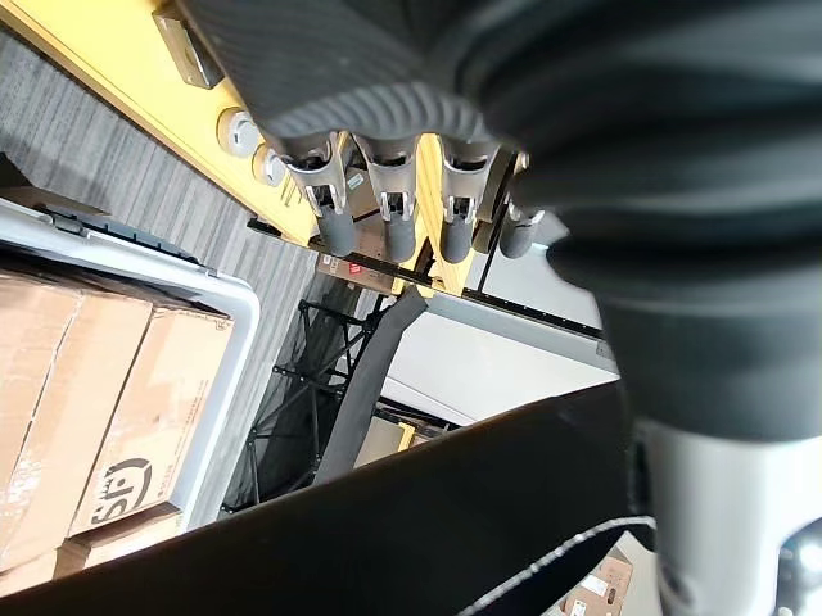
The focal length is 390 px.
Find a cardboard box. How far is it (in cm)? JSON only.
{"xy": [121, 425], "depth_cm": 38.3}
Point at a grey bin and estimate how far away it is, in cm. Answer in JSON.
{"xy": [230, 326], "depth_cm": 48.7}
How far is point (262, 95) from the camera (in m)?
0.079
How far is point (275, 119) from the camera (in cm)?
8.5
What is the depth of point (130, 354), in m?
0.365
